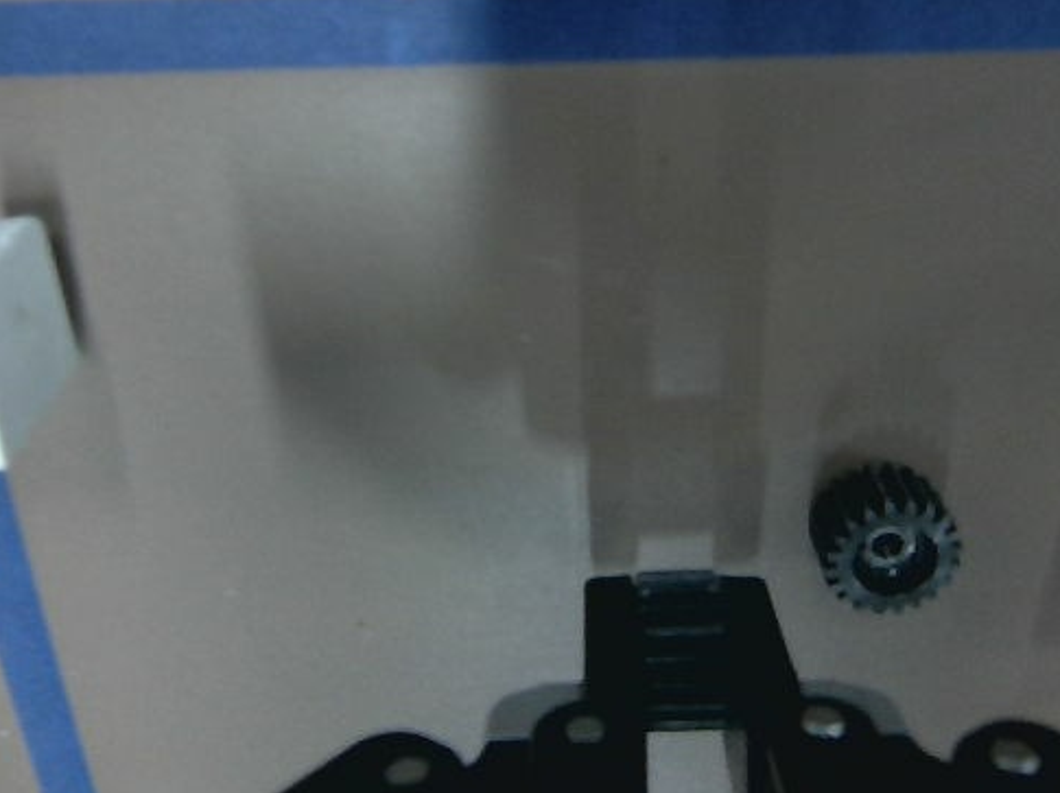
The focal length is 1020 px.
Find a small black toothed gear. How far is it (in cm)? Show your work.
Pixel: (884, 534)
Edges: (851, 472), (916, 603)
Apparent size = √((916 − 851)² + (603 − 472)²) = 146 px
True size ≈ 2.3 cm
Depth = focal length × true size ÷ apparent size = 1020 × 2.3 ÷ 146 = 16.1 cm
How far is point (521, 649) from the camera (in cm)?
18.0
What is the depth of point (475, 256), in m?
0.151
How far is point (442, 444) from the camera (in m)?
0.164
